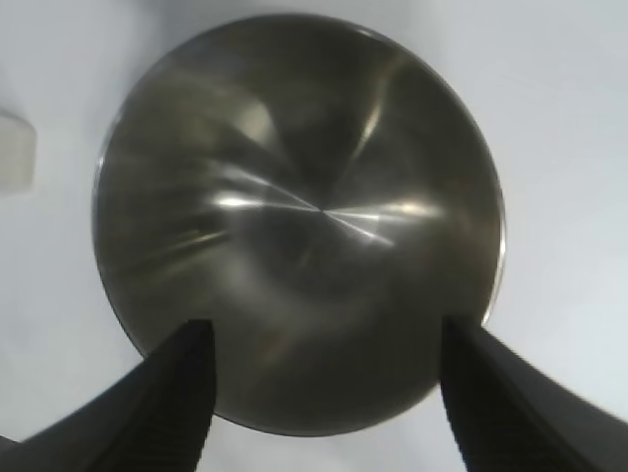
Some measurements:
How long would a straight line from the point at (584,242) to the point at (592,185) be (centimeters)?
around 3.3 cm

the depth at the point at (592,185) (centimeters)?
around 29.3 cm

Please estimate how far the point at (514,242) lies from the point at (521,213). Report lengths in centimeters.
around 1.8 cm

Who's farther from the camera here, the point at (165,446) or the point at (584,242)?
the point at (584,242)

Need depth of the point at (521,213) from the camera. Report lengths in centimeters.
around 30.3 cm

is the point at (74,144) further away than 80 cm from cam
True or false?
false

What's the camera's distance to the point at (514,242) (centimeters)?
around 30.5 cm

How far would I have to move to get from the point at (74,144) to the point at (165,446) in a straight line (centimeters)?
around 28.5 cm

